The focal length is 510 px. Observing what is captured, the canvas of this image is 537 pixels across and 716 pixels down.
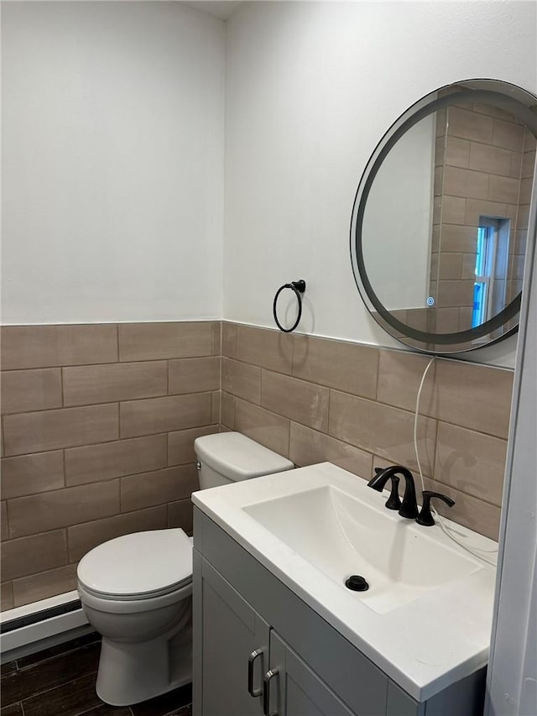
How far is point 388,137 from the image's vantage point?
55.9 inches

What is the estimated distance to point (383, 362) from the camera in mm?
1479

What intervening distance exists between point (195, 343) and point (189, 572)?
0.95m

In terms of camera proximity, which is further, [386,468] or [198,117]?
[198,117]

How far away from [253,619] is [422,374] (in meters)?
0.75

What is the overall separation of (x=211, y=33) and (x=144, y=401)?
5.19 ft

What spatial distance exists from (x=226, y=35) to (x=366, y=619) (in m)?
2.26

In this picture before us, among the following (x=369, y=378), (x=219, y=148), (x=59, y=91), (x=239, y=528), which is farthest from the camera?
(x=219, y=148)

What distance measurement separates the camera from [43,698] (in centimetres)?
177

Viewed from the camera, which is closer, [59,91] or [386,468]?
[386,468]

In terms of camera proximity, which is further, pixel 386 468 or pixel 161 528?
pixel 161 528

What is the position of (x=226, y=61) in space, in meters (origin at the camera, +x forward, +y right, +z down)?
(2.18, -0.18, -1.28)

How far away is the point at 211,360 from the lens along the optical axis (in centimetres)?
231

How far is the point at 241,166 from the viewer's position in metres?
2.12

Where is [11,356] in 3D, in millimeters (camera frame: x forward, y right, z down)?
(1861, -944, -6)

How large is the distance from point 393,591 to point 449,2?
57.0 inches

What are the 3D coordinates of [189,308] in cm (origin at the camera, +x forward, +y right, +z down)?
(224, -35, -22)

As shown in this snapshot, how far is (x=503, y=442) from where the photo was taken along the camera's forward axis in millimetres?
1165

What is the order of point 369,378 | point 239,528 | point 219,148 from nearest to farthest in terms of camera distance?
1. point 239,528
2. point 369,378
3. point 219,148

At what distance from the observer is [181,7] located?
2049mm

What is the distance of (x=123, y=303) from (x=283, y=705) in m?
1.51

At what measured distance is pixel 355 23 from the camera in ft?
4.96

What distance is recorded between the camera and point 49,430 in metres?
1.96
